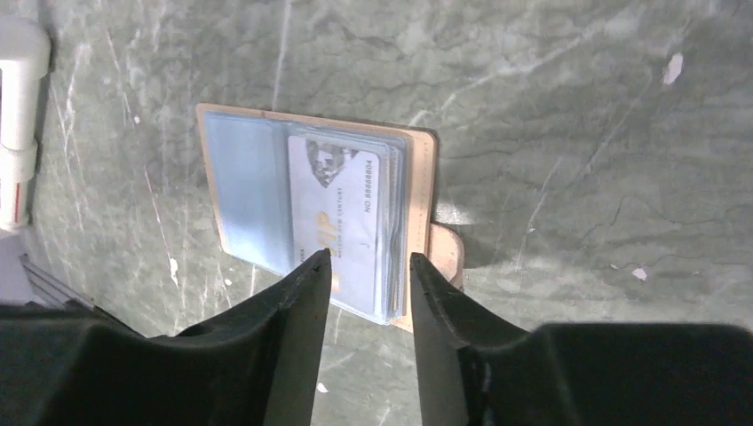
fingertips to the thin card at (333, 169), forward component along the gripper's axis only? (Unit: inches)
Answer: ~2 in
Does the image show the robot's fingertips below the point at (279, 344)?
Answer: no
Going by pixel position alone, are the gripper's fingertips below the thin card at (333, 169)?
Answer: yes
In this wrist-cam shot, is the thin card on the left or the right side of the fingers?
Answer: left
